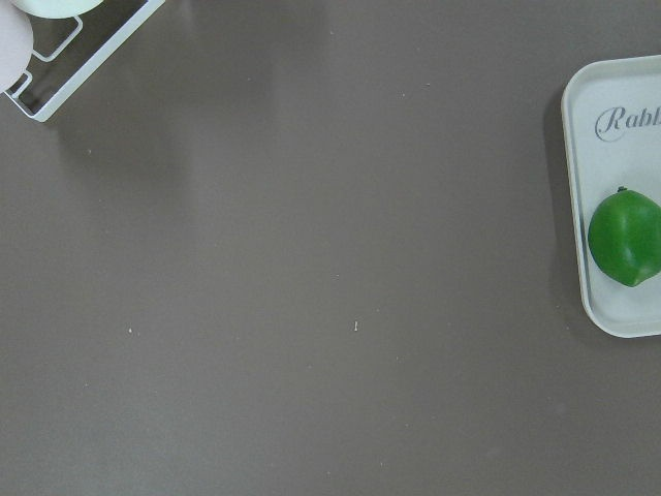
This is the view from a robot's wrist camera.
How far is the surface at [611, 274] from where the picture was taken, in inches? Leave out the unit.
14
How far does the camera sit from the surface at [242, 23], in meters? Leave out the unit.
0.40
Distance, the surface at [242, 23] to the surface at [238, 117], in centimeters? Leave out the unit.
8
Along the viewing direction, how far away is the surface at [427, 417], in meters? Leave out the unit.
0.39
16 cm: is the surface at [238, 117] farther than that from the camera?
Yes.
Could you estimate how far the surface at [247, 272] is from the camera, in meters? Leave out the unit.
0.40
